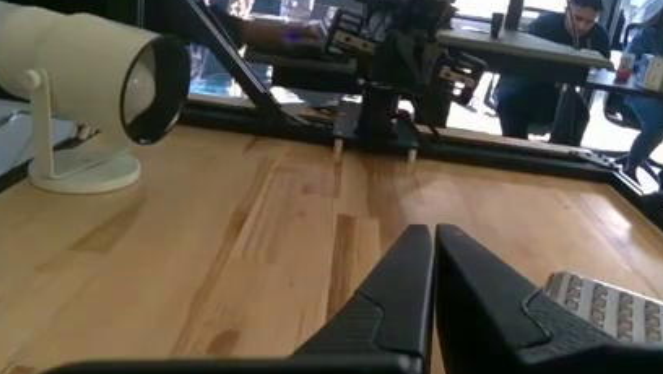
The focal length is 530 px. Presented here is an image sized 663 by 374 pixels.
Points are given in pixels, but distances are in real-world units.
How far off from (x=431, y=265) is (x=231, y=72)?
0.70 meters

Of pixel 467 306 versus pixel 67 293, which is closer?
pixel 467 306

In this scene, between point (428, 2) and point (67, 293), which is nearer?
point (67, 293)

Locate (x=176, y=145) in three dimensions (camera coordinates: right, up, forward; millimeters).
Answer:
(-194, 53, 684)

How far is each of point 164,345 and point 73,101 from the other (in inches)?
9.67

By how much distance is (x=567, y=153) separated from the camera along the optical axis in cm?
83.6

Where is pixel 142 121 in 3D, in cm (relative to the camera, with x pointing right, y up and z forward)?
(-18.2, 6.5, 52.5)

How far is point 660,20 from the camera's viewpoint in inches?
95.67

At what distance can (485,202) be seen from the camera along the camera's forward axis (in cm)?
64.0

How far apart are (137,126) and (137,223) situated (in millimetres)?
95

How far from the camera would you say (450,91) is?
1.985 ft

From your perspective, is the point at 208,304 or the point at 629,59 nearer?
the point at 208,304

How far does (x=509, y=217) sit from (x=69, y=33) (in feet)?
1.61

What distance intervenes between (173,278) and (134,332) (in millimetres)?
63

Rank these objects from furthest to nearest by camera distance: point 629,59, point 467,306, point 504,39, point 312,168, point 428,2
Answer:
point 629,59 > point 504,39 > point 312,168 > point 428,2 > point 467,306

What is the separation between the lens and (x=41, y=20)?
48.7 cm

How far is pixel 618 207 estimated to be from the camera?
0.69 m

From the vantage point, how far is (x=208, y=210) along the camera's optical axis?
1.740 feet

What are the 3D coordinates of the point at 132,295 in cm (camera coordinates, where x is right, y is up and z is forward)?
(-14.2, -7.7, 39.7)

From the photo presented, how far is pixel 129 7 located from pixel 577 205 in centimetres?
64.1

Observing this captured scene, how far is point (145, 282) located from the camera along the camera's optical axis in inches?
16.22

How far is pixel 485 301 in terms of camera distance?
2.75 inches

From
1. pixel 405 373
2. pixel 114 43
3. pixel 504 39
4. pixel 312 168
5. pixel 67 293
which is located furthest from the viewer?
pixel 504 39
